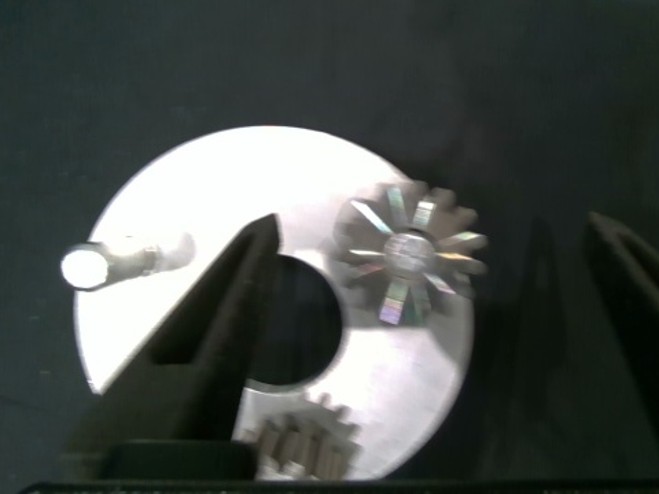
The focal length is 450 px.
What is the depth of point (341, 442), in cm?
16.3
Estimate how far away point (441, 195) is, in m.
0.128
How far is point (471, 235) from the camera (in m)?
0.125
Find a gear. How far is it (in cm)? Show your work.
Pixel: (306, 448)
Opposite edges: (245, 437), (350, 437)
Size in the image = 350 - 245 = 105 px
Actual size ≈ 3.8 cm
Depth = focal length * actual size / size in the image = 450 * 3.8 / 105 = 16.3 cm
